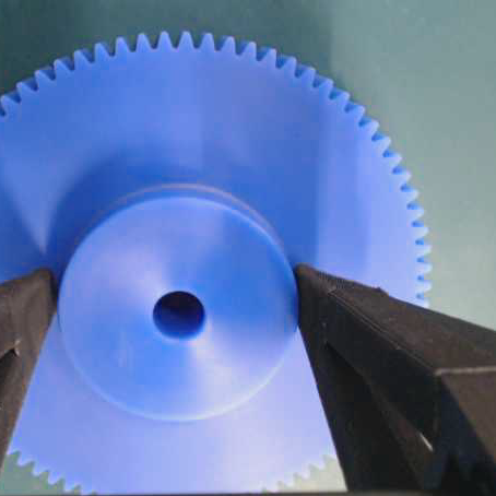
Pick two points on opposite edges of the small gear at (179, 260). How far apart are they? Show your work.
True size: about 12.4 cm
Opposite edges: (62, 58), (302, 470)
Size in pixels = sqrt((302 - 62)^2 + (470 - 58)^2) = 477 px
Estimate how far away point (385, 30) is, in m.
0.169
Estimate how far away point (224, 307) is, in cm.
16.9
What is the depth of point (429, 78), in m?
0.173
